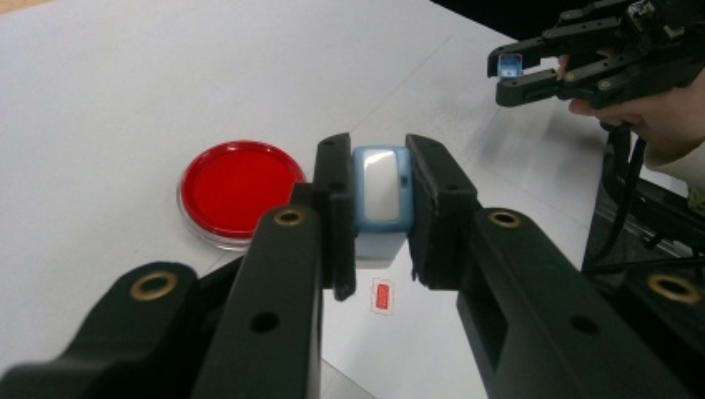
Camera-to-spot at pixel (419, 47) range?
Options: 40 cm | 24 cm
40 cm
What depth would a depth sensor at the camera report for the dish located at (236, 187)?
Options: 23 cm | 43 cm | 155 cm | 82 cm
23 cm
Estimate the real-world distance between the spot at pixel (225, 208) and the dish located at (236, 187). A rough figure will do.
2 cm
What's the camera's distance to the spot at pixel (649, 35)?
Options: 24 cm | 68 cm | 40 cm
24 cm
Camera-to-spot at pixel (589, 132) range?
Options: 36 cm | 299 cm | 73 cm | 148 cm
36 cm
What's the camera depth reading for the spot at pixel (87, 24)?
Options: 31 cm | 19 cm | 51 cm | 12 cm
31 cm
